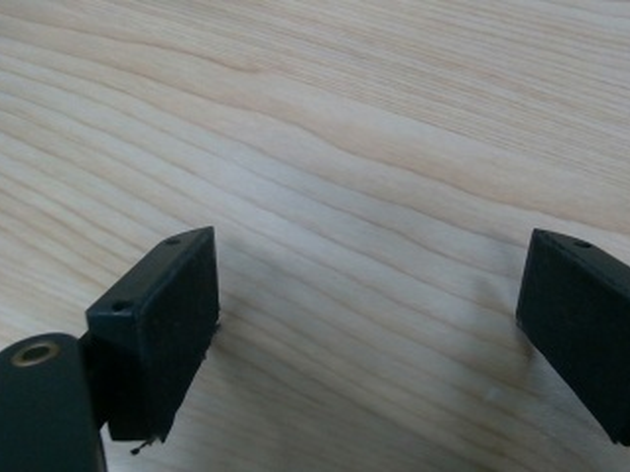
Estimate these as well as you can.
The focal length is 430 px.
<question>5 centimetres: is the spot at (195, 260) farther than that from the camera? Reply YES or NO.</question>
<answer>YES</answer>
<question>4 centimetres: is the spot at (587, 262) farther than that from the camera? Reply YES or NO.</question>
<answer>YES</answer>
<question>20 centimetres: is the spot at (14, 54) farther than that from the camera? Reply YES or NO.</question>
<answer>NO</answer>
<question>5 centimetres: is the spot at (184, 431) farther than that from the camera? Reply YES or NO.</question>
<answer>YES</answer>
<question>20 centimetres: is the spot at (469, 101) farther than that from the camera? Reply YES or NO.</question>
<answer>NO</answer>
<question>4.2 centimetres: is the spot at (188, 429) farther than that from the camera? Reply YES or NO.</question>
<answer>YES</answer>
